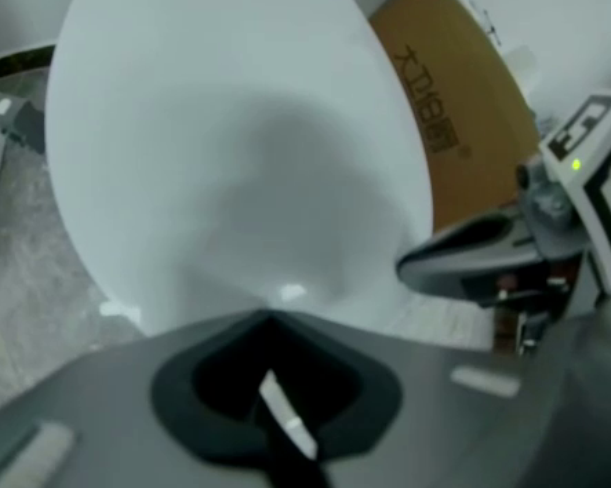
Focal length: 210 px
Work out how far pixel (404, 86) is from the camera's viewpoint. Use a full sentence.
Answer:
In this image, the depth of pixel (404, 86) is roughly 488 millimetres.
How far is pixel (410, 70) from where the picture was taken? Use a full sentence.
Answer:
Pixel (410, 70) has a depth from the camera of 458 millimetres.
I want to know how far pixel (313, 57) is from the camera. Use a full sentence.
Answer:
The distance between the lens and pixel (313, 57) is 151 millimetres.
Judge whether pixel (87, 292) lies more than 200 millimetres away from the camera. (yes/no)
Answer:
No
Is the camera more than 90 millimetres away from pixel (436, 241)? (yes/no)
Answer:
Yes
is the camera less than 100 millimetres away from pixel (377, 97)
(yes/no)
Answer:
No
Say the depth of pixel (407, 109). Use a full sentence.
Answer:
The estimated depth of pixel (407, 109) from the camera is 235 millimetres.
